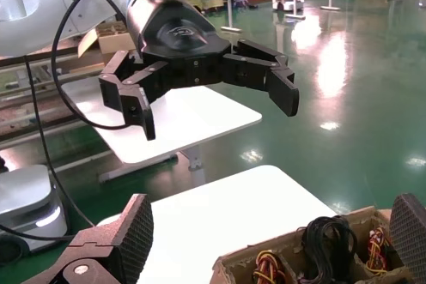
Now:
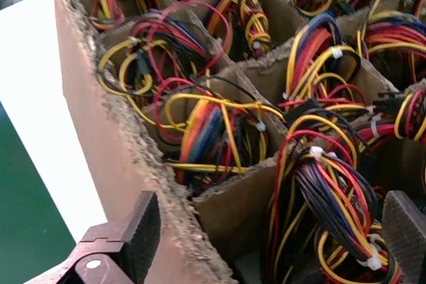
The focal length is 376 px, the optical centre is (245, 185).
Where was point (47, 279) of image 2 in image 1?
on the gripper
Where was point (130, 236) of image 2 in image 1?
on the gripper
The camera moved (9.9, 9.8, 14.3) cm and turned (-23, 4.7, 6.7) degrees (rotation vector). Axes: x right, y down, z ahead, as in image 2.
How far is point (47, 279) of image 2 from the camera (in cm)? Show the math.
Same point in image 1: it moves with the camera, so can't triangulate
Estimated depth ≈ 9.8 cm
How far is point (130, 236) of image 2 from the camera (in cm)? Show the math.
Same point in image 1: it moves with the camera, so can't triangulate
Estimated depth ≈ 11.7 cm
